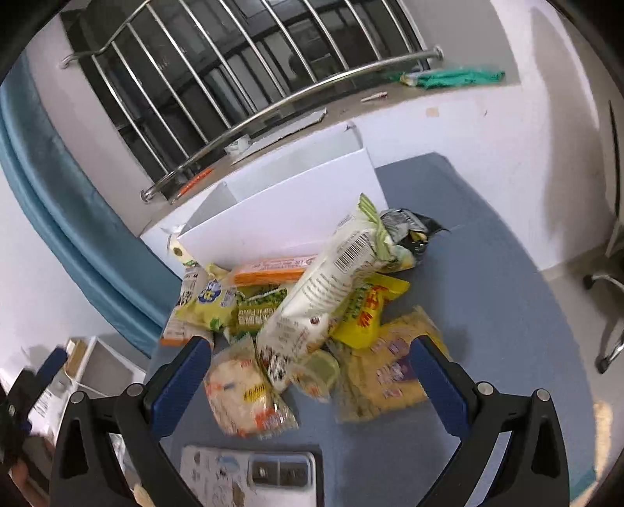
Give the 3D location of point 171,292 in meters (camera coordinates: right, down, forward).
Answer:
(-0.458, 0.078, 0.712)

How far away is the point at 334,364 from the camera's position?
18.5 centimetres

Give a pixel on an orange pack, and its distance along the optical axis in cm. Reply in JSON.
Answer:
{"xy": [269, 269], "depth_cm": 27.7}

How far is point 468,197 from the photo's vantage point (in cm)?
26.8

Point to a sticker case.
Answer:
(250,476)

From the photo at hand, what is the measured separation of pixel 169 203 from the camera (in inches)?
29.78

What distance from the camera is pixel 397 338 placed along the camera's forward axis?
176 mm

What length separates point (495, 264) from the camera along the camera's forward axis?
0.621ft

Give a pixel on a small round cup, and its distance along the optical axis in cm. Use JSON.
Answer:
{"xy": [318, 371], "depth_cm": 17.9}

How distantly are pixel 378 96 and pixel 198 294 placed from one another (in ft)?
1.88

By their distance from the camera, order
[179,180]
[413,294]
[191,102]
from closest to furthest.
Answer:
[413,294], [191,102], [179,180]

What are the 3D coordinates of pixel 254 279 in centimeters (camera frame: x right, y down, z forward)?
(-6.1, 1.2, 27.4)

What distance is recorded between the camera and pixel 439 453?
11.1cm

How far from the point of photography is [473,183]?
43.6cm

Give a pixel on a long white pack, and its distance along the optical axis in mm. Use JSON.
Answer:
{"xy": [324, 285], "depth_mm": 177}

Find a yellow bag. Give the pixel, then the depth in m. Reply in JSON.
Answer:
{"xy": [211, 304], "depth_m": 0.272}

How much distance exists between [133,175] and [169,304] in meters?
0.54

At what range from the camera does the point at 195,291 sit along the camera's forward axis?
31.6 centimetres

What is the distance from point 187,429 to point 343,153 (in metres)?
0.49

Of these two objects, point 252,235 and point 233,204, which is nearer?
point 252,235

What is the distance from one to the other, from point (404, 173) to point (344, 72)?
55.1cm

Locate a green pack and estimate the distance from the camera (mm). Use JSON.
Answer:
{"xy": [257, 308], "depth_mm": 252}

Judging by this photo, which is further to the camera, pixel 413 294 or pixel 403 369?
pixel 413 294
